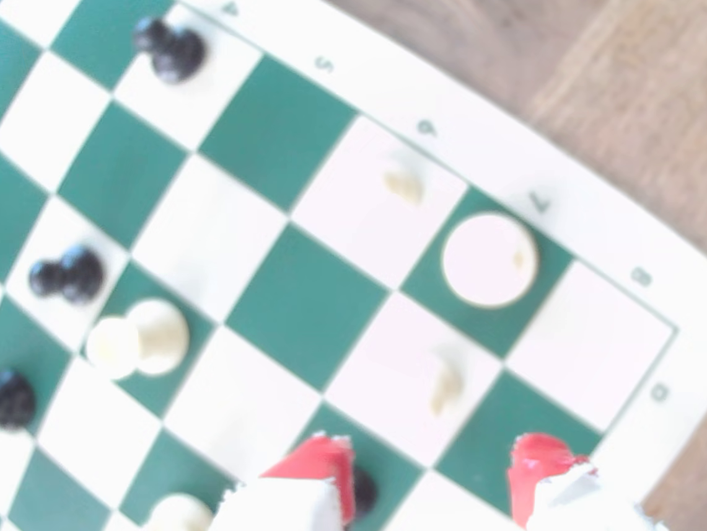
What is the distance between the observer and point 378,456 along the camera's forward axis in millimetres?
213

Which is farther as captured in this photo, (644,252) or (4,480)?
(4,480)

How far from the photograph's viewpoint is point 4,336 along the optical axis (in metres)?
0.231

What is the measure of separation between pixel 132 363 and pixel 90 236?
5.4cm

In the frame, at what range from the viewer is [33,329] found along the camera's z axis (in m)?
0.229

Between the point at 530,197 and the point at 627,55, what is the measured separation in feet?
0.174

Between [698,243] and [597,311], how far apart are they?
0.121 ft

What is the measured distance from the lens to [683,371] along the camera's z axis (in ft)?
0.661

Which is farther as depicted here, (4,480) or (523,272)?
(4,480)

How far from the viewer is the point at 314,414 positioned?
0.709 ft

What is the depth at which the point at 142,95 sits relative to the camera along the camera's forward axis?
0.737ft

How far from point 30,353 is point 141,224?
0.060 m

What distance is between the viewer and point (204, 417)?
221mm

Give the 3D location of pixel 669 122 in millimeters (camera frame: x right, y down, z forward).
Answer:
(90, -43, 204)

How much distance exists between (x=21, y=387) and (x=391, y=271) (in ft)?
0.419

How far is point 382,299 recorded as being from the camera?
21.4cm

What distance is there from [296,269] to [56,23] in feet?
0.410

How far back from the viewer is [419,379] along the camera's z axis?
21.0 cm

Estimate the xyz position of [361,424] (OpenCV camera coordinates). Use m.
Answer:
(0.002, 0.045, 0.214)

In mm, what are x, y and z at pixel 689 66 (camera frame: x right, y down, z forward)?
(98, -61, 203)
